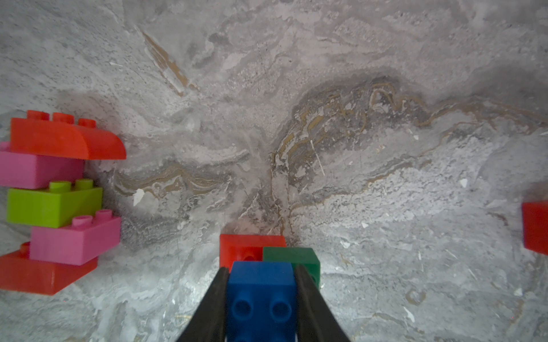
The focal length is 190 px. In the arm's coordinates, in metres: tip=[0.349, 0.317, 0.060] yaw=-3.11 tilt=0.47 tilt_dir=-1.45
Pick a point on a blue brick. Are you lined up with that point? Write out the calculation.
Blue brick: at (261, 287)
Going straight down, the gripper lands at: (264, 277)
Gap right in the picture: about -0.001 m
Gap up in the picture: about 0.006 m, ignoring height (the point only appears below the landing spot because of the viewpoint)
Picture right, in the arm's axes = (cos(yaw), sin(yaw)) = (cos(-3.11), sin(-3.11)) = (-1.000, -0.032)
Picture up, in the arm's axes = (-sin(yaw), cos(yaw)) = (0.032, -1.000)
Move = gap right * picture right + gap up * picture up = -0.001 * (-1.000, -0.032) + 0.006 * (0.032, -1.000) = (0.001, -0.006) m
Target = tip + move = (0.349, 0.317) + (0.001, -0.006) = (0.350, 0.311) m
Distance to move = sqrt(0.001^2 + (-0.006)^2) = 0.006 m
Lined up (within 0.02 m)? 0.006 < 0.02, so yes
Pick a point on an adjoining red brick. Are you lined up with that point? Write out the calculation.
Adjoining red brick: at (245, 246)
Going straight down, the gripper lands at: (264, 277)
Gap right in the picture: about -0.014 m
Gap up in the picture: about 0.002 m
Picture right, in the arm's axes = (cos(yaw), sin(yaw)) = (cos(-3.11), sin(-3.11)) = (-1.000, -0.032)
Picture up, in the arm's axes = (-sin(yaw), cos(yaw)) = (0.032, -1.000)
Move = gap right * picture right + gap up * picture up = -0.014 * (-1.000, -0.032) + 0.002 * (0.032, -1.000) = (0.014, -0.002) m
Target = tip + move = (0.349, 0.317) + (0.014, -0.002) = (0.363, 0.315) m
Distance to move = sqrt(0.014^2 + (-0.002)^2) = 0.014 m
Lined up (within 0.02 m)? 0.014 < 0.02, so yes
